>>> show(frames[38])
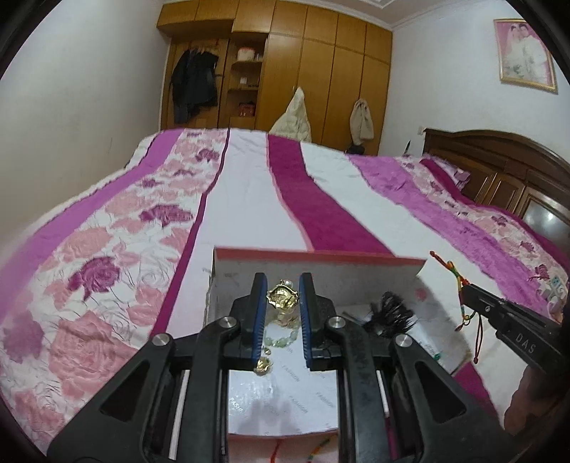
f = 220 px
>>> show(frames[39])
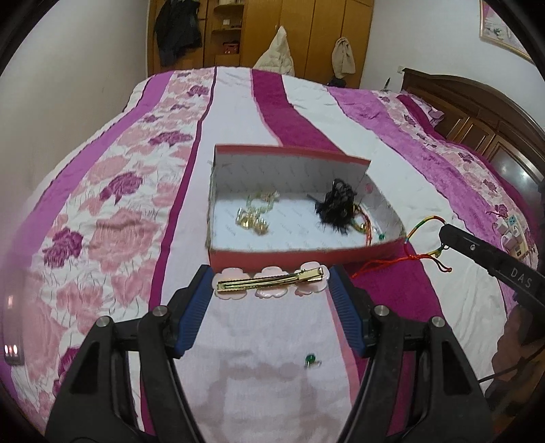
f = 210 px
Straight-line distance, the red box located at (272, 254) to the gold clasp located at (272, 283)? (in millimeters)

roughly 108 mm

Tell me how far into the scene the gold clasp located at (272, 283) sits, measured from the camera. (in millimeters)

roughly 109 mm

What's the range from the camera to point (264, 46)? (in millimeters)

roughly 1836 mm

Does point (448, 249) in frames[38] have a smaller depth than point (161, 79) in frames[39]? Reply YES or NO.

YES

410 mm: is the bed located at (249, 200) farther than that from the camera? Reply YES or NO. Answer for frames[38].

YES

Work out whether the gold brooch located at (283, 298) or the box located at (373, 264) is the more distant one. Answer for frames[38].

the box

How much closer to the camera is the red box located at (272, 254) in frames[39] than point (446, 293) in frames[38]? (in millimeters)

83 mm

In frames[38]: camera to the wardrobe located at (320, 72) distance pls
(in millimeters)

roughly 2053 mm

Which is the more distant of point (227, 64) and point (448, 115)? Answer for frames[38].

point (227, 64)

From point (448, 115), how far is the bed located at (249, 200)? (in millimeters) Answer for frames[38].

roughly 2011 mm

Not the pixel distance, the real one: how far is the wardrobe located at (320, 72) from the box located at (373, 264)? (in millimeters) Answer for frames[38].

roughly 2605 mm

